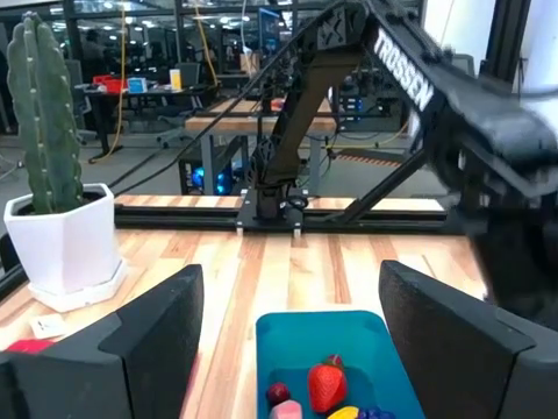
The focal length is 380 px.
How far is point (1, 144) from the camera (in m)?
4.476
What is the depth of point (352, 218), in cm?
72.8
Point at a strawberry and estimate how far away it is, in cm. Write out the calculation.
Pixel: (327, 382)
Endpoints: (309, 388), (347, 388)
Span in the image = 347 - 309 = 38 px
Physical span ≈ 3.5 cm
Distance from the camera = focal length × physical span / span in the image = 380 × 3.5 / 38 = 35.0 cm
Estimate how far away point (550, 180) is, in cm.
24.7
